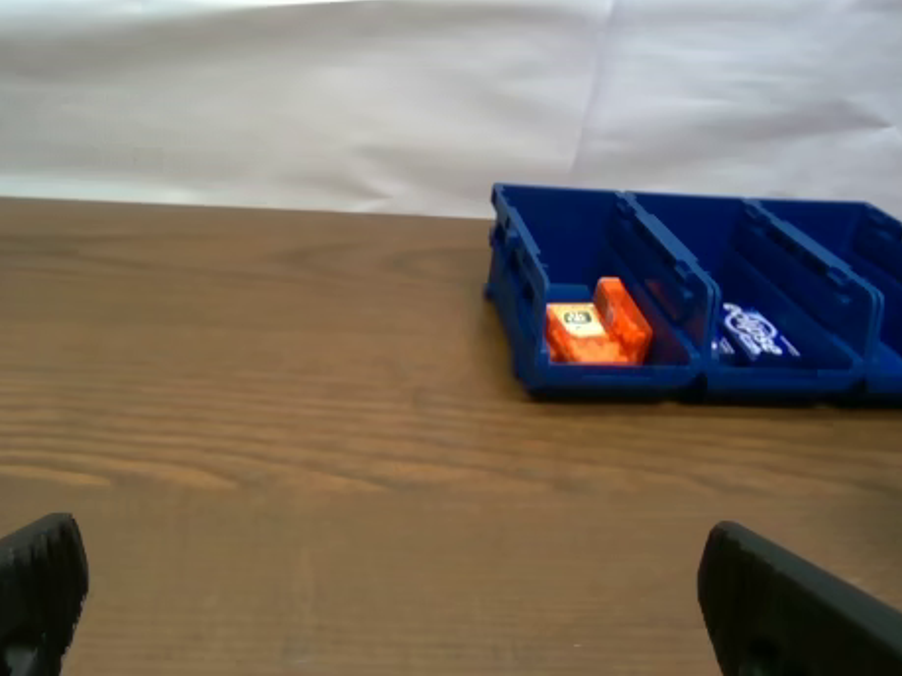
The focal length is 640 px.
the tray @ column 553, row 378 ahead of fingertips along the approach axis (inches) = 9.7
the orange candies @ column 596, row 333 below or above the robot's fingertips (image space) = above
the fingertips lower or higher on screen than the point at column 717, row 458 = lower
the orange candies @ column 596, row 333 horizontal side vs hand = right
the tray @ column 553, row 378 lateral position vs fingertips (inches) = 3.3 right
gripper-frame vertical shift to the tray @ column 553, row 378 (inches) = 4.6 down
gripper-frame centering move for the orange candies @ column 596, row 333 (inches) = 4.6 right, then 4.2 down
